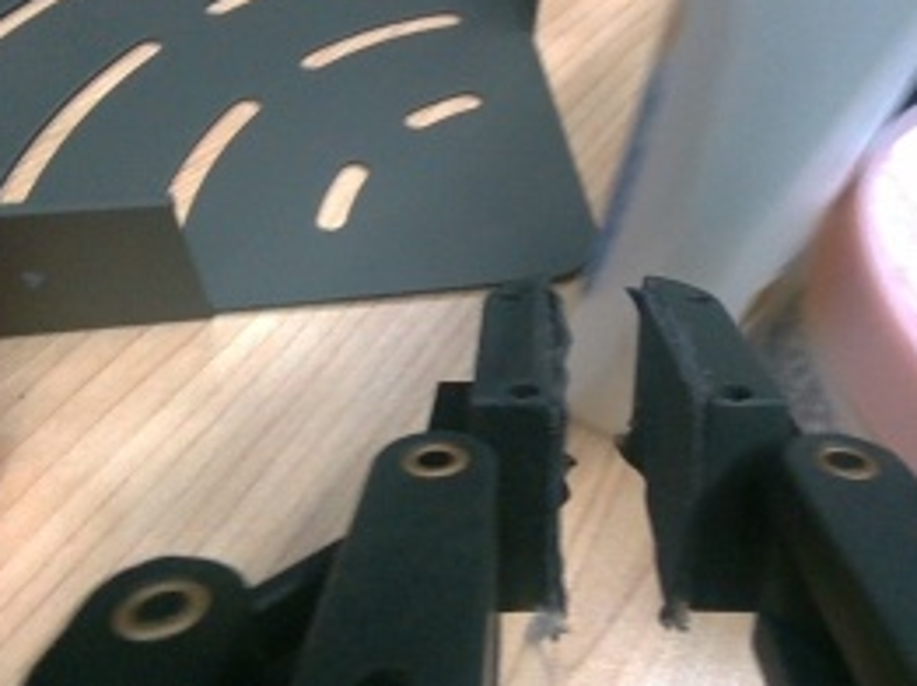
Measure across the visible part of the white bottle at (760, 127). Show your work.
Real span ≈ 3.6 cm
Endpoints: (657, 56), (841, 182)
Apparent span = sqrt((841 - 657)^2 + (182 - 56)^2) = 223 px
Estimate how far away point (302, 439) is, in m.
0.17
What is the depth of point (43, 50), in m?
0.23
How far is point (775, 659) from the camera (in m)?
0.07
